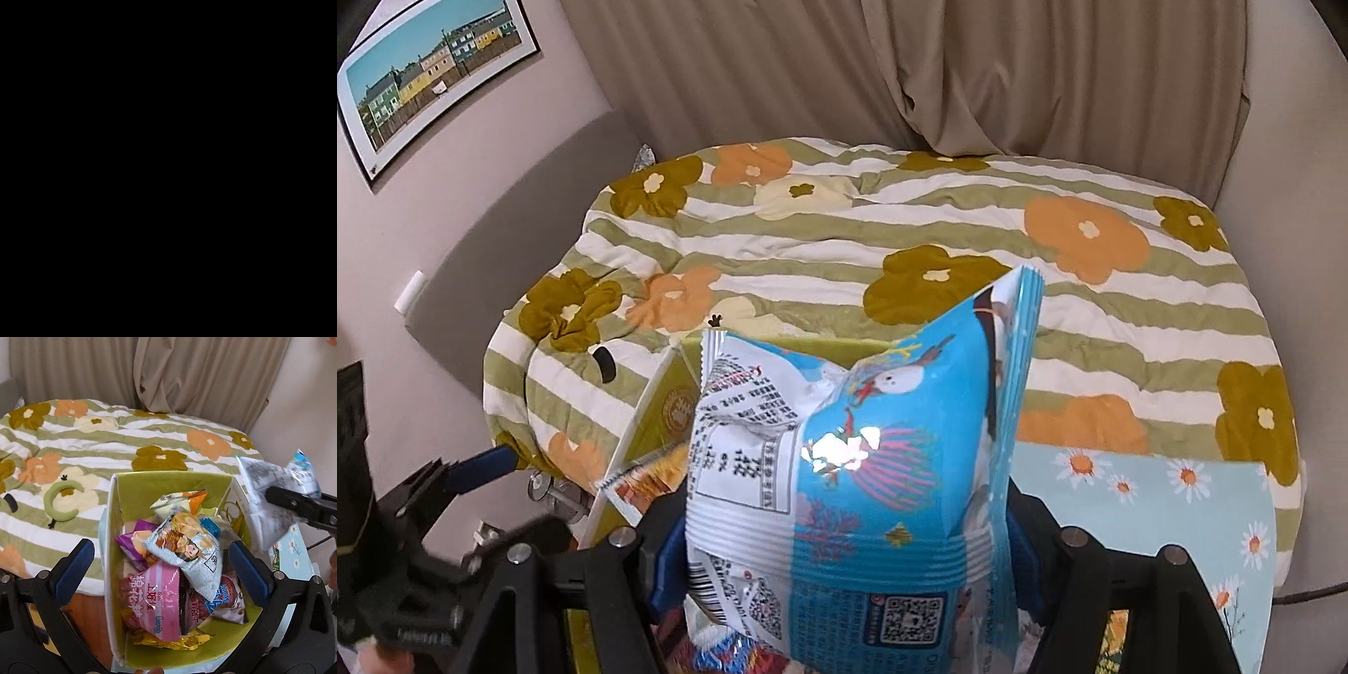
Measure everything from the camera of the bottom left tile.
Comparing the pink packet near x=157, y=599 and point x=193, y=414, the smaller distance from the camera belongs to the pink packet near x=157, y=599.
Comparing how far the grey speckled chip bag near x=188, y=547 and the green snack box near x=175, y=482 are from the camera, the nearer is the grey speckled chip bag.
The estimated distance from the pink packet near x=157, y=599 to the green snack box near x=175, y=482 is 0.213 m.
